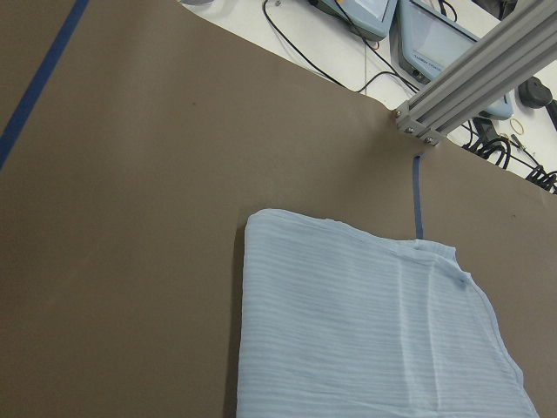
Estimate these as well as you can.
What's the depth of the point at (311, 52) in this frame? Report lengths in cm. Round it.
67 cm

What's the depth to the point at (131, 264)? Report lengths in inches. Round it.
12 in

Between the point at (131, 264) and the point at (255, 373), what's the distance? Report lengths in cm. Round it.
12 cm

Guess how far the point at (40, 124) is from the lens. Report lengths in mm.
306 mm

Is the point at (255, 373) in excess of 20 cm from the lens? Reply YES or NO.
YES

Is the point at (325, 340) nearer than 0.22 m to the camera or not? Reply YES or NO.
NO

